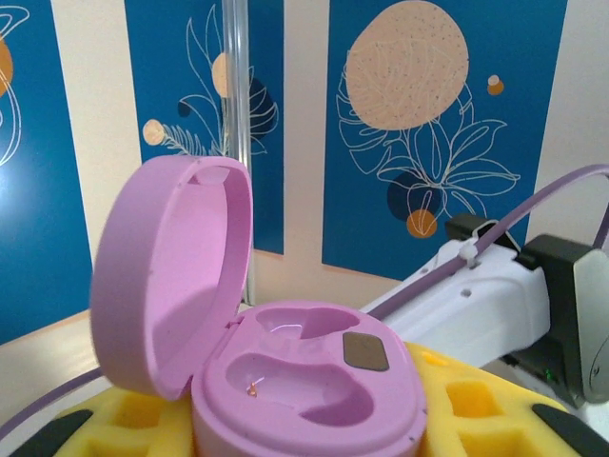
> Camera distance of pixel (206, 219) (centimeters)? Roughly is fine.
Pixel (206, 219) sits about 8 cm away.
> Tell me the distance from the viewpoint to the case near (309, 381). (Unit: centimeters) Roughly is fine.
Estimated at 7 cm.
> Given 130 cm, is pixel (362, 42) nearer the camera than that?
yes
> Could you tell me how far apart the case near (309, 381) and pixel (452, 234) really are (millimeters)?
Roughly 214 mm.
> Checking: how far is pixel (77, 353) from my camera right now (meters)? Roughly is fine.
0.66 m from the camera.
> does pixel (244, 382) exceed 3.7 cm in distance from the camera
yes
